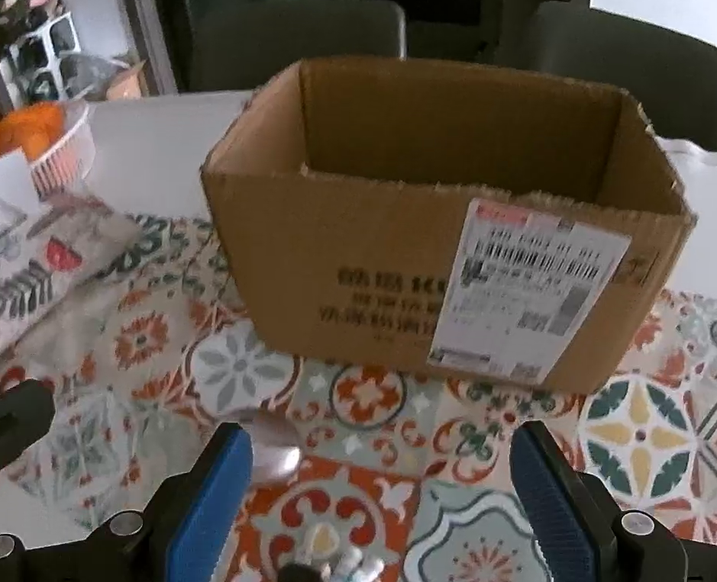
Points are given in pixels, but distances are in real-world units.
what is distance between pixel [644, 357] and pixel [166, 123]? Between pixel [644, 357] and pixel [166, 123], the distance is 25.7 inches.
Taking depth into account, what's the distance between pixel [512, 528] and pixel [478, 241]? The estimated distance from pixel [478, 241] to pixel [512, 528] is 6.4 inches.
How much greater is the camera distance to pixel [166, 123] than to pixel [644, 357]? Compared with pixel [644, 357], pixel [166, 123] is farther from the lens by 12.5 inches.
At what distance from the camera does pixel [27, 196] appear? Along the camera's viewing axis, pixel [27, 196] is 13.7 inches out.
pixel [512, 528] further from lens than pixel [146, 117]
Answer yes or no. no
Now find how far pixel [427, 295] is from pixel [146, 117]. The vector from pixel [146, 117] to pixel [427, 295] has a length of 24.0 inches.
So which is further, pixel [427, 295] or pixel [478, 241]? Seen from the camera, of pixel [427, 295] and pixel [478, 241] the further one is pixel [427, 295].
